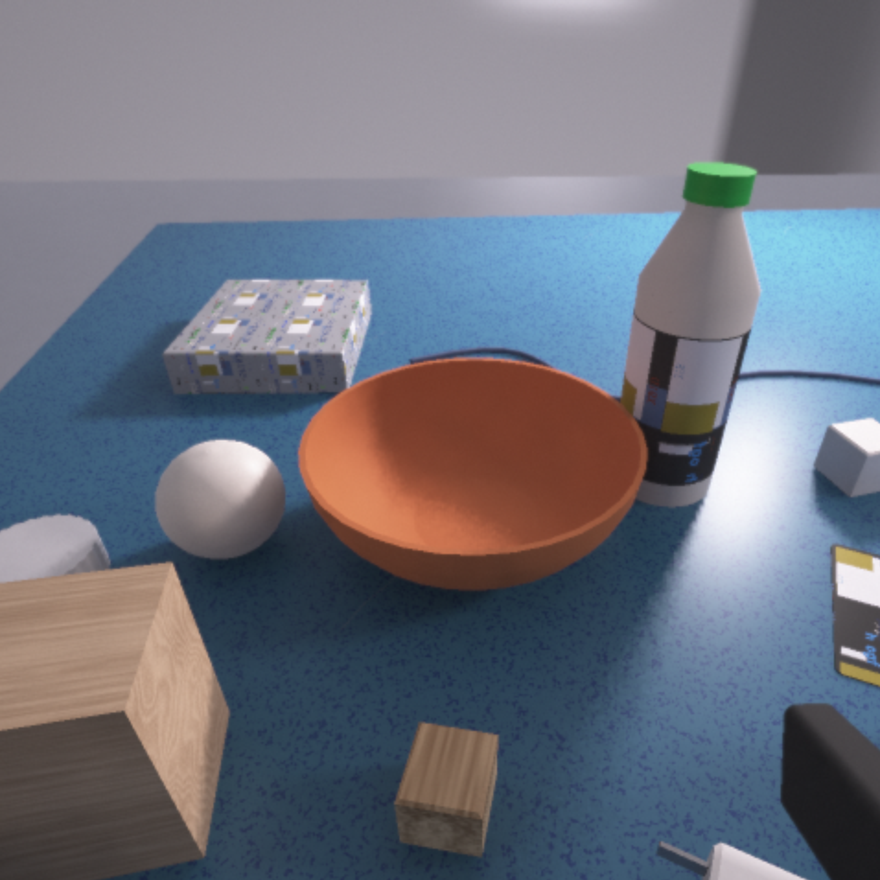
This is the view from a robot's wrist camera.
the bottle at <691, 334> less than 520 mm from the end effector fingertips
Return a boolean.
True
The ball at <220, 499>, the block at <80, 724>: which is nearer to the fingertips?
The block.
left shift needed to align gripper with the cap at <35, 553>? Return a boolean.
True
